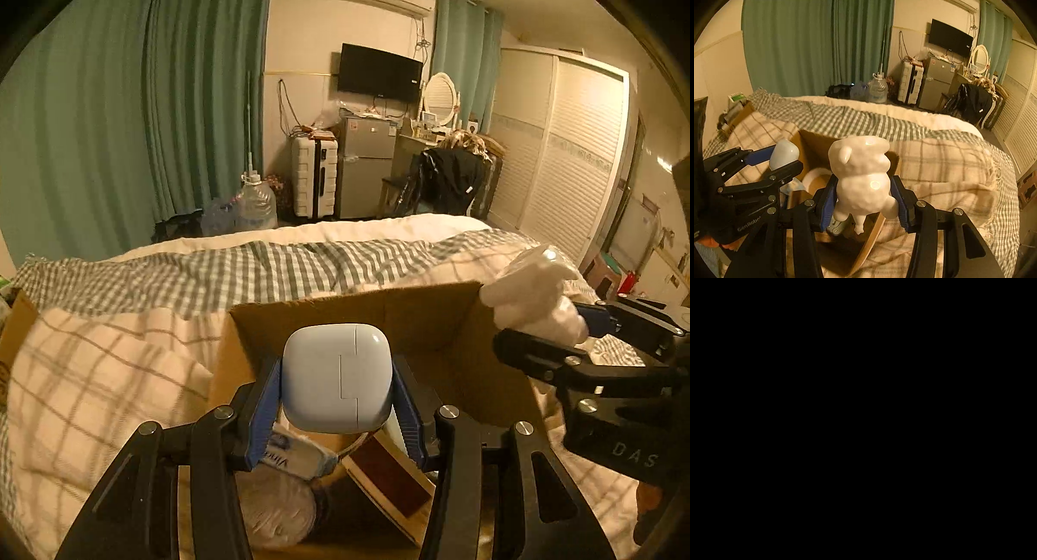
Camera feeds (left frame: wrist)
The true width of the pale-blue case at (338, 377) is 4.6 cm.
